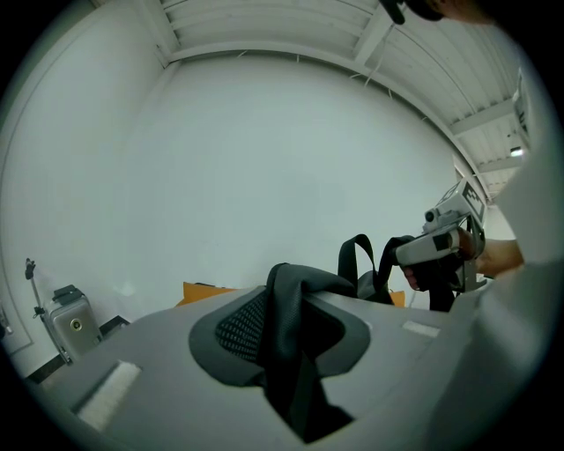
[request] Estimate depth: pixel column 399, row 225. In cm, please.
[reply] 92.5
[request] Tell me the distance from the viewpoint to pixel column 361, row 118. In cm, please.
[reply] 89.8
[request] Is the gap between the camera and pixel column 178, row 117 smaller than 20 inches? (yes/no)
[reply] No.
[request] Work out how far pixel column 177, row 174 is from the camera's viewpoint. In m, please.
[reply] 0.775
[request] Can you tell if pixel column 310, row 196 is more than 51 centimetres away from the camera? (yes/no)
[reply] Yes.
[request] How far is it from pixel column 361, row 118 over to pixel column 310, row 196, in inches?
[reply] 36.8
